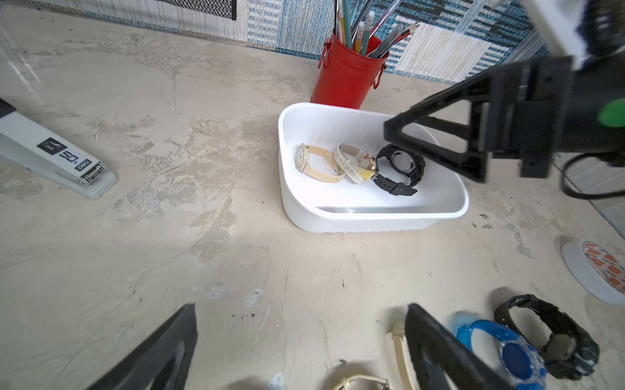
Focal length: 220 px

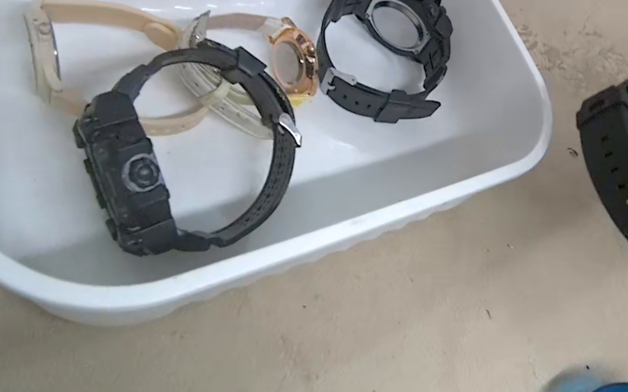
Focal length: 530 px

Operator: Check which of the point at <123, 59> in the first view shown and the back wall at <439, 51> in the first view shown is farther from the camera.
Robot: Looks like the back wall at <439, 51> in the first view shown.
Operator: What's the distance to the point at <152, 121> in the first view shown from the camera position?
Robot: Estimated at 0.290 metres.
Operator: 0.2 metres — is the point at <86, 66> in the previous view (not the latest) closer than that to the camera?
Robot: Nope
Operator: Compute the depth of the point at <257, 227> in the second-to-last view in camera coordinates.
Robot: Roughly 0.249 metres from the viewpoint.
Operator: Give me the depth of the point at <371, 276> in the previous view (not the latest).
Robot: Depth: 0.253 metres.
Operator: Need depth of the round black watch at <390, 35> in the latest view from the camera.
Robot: 0.313 metres from the camera.
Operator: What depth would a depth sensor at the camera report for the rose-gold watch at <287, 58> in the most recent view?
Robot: 0.285 metres or so.
